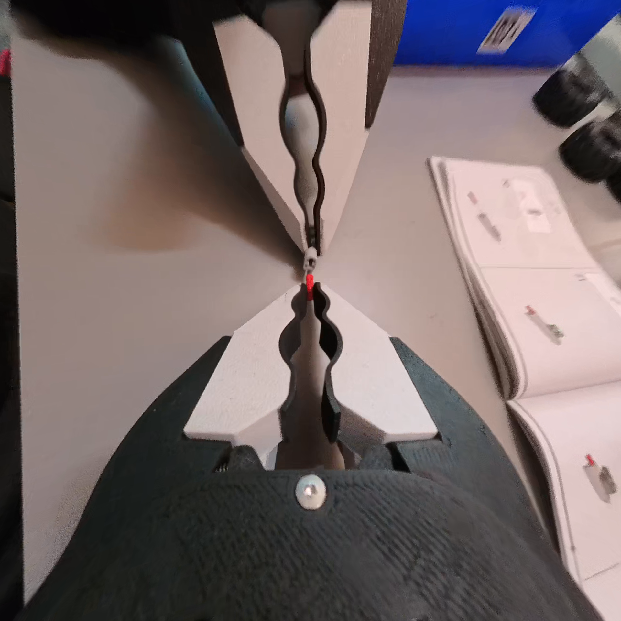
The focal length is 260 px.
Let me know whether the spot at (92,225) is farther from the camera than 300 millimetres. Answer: No.
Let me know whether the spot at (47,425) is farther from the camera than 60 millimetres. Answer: Yes.
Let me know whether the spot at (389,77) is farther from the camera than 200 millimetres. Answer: Yes.
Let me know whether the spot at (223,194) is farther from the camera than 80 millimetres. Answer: Yes.
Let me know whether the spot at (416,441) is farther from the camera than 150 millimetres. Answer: No.
